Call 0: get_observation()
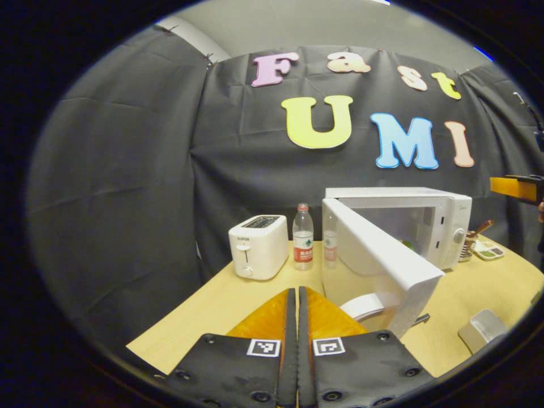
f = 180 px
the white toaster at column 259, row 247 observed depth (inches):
19.2
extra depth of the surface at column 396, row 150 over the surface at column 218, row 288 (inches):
8.1
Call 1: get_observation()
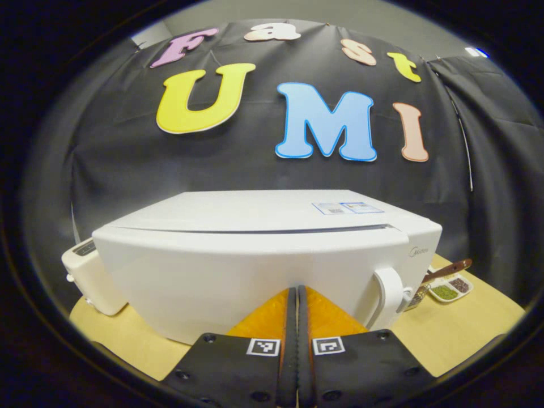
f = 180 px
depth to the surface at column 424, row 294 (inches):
9.8
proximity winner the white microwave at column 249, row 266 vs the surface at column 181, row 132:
white microwave at column 249, row 266
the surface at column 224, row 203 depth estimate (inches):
11.1
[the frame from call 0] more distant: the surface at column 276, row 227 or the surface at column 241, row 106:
surface at column 241, row 106
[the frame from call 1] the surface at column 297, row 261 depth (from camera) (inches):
5.3
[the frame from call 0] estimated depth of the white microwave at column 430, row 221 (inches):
14.8
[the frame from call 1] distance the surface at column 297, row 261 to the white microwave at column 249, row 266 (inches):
1.5
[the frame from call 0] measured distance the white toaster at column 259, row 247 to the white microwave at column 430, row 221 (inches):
20.2
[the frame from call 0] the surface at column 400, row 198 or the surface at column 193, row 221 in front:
surface at column 400, row 198
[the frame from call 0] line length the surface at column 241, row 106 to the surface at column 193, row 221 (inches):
28.4
